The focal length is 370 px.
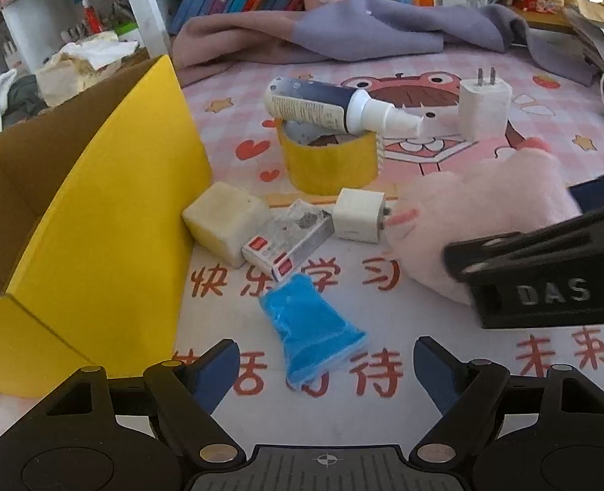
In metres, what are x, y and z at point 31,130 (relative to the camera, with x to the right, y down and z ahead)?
(-0.260, -0.110, 0.272)

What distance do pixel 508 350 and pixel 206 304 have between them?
182 mm

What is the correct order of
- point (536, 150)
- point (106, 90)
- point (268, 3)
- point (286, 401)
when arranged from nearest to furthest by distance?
point (536, 150), point (286, 401), point (106, 90), point (268, 3)

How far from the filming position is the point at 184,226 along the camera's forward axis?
254 millimetres

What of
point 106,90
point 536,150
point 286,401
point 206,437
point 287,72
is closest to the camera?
point 206,437

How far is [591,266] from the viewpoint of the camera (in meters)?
0.063

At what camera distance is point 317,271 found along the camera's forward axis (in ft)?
0.755

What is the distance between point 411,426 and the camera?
158 millimetres

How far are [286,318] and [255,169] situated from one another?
164mm

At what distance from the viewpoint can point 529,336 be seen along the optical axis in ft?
0.564

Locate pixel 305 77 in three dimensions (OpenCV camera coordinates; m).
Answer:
(0.002, -0.211, 0.434)

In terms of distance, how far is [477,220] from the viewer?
15.3 centimetres

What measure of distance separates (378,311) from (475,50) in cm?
42.9

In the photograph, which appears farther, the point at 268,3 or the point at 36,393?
the point at 268,3

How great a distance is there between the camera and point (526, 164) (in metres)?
0.147

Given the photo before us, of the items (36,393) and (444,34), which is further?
(444,34)

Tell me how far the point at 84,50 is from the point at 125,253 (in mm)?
406

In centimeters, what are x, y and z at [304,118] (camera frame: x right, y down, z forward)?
(0.1, -9.1, 25.5)

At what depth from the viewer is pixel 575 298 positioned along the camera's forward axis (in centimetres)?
7.0

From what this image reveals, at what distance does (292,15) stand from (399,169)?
0.990 feet

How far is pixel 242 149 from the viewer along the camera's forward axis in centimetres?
34.0

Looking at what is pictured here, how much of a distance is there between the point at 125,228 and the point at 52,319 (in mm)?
74

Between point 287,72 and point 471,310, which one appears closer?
point 471,310
